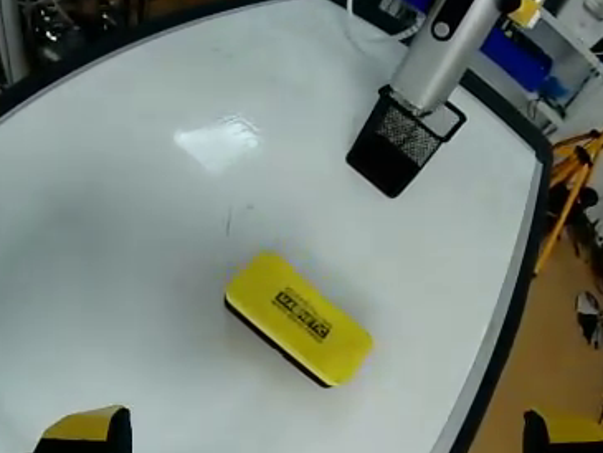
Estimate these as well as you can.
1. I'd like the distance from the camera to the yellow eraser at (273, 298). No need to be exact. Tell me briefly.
The camera is separated from the yellow eraser at (273, 298) by 24 centimetres.
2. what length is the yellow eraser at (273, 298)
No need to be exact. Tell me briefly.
At full length, the yellow eraser at (273, 298) measures close to 11 centimetres.
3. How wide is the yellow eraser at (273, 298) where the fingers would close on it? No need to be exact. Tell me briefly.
The physical width of the yellow eraser at (273, 298) comes out to 5 centimetres.
